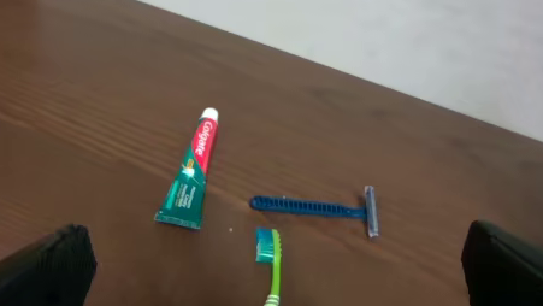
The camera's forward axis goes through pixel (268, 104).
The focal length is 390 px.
Q: Position of the toothpaste tube w.r.t. the fingertips, camera axes x forward, y right, z down, in centimeters.
A: (20.1, -6.7, 4.8)
Q: hey, could you tell me where the blue ribbed handle is compared to the gripper's fingertips? i'd like x, y, z in centimeters, with the camera's axes being x forward, y right, z down.
A: (24.1, 1.3, 5.3)
